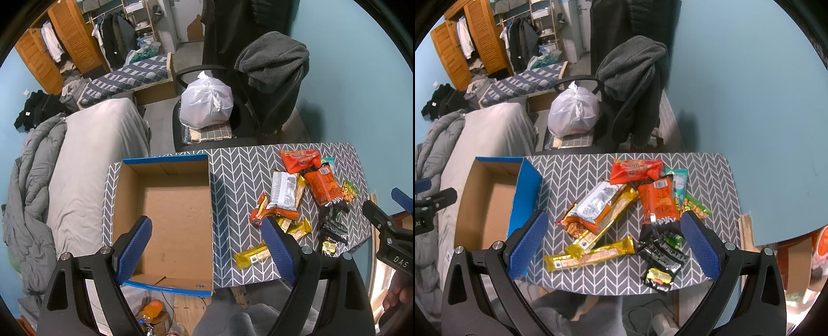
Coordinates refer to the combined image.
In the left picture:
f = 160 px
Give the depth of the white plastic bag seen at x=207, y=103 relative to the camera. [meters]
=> 0.632
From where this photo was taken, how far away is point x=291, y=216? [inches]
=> 12.2
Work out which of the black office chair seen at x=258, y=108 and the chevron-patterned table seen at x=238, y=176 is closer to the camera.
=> chevron-patterned table
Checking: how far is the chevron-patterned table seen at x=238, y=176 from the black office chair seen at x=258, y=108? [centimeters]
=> 38.2
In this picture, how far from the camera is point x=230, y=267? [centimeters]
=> 34.8
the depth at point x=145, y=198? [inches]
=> 16.9
